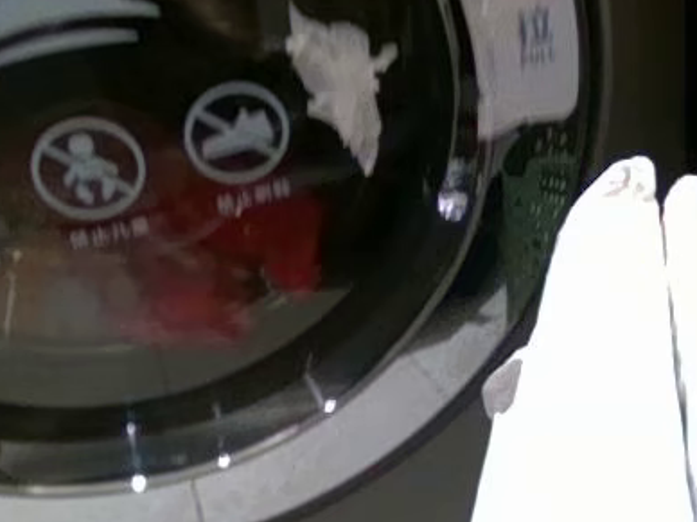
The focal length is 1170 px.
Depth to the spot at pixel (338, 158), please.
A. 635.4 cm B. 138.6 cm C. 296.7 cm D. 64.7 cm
D
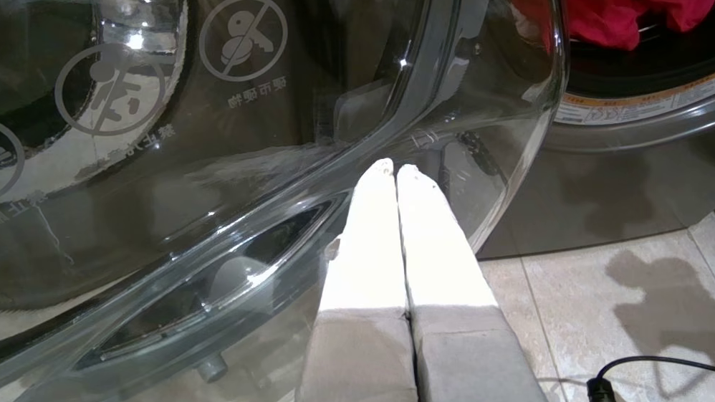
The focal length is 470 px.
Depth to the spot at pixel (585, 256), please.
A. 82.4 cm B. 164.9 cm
A
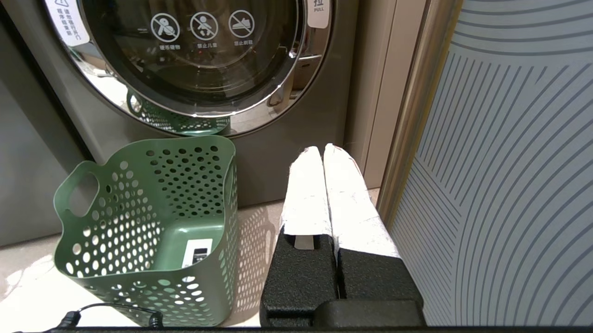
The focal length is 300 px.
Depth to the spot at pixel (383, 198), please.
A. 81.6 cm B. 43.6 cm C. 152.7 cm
B
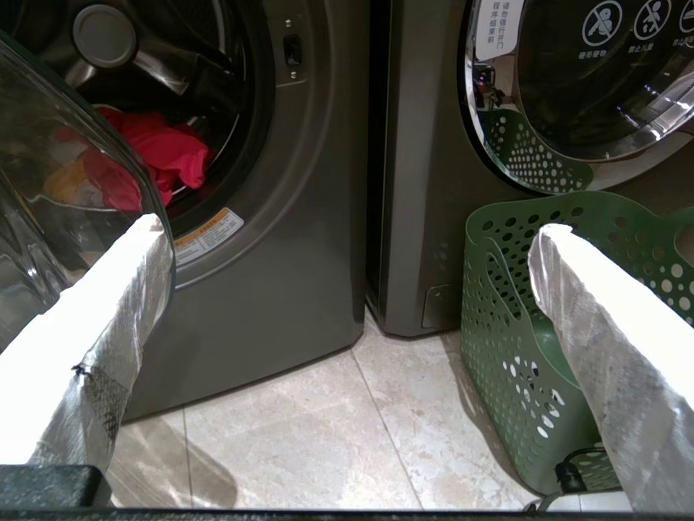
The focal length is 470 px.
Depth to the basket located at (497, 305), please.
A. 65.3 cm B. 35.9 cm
A
